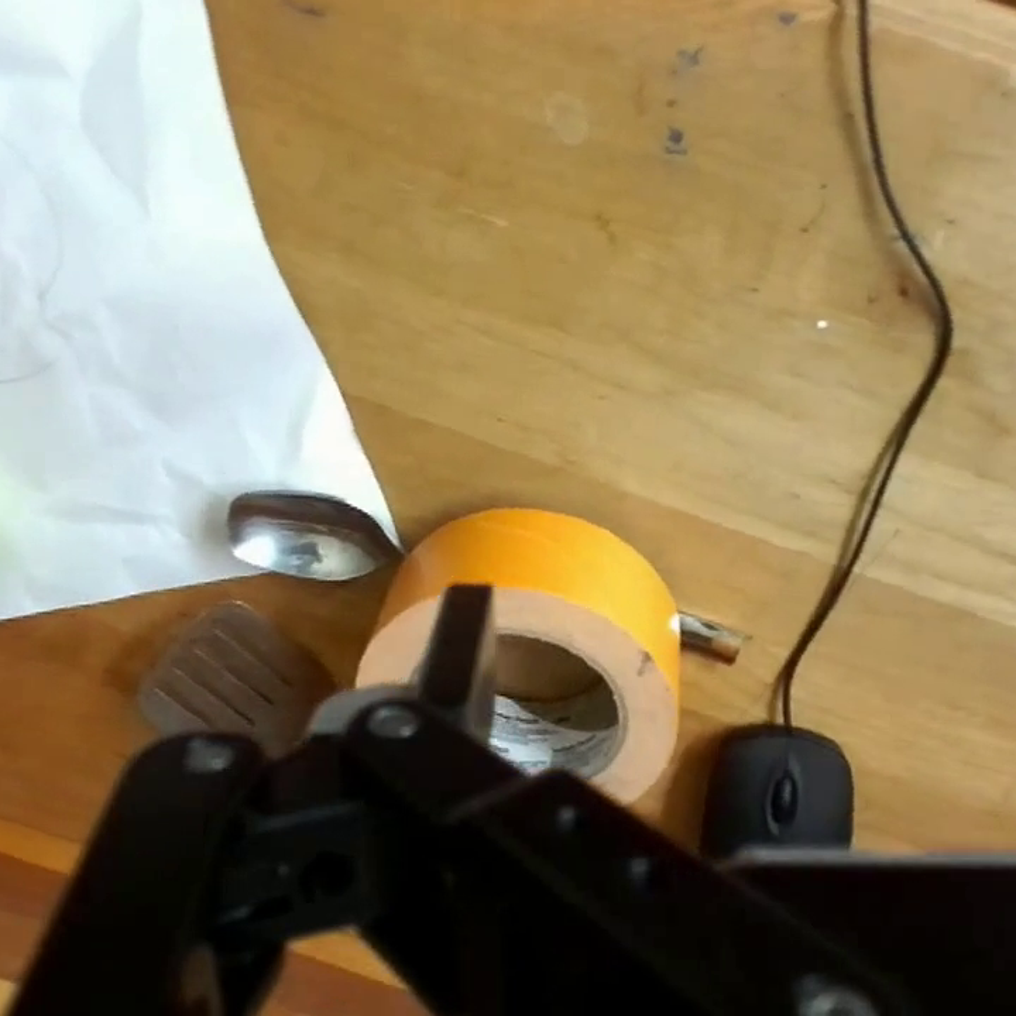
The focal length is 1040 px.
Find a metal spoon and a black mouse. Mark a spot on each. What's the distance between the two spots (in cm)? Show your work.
Metal spoon: at (298, 534), depth ≈ 40.3 cm
Black mouse: at (781, 781), depth ≈ 41.2 cm
Difference in the image plane ≈ 21.4 cm
Depth difference = 41.2 - 40.3 = 0.9 cm
Total distance = sqrt(difference in the image plane^2 + depth difference^2) = sqrt(21.4^2 + 0.9^2) = 21.4 cm
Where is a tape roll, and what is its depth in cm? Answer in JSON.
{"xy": [586, 611], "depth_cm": 34.5}
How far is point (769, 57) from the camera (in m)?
0.327
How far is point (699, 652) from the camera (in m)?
0.416
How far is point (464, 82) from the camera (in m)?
0.342
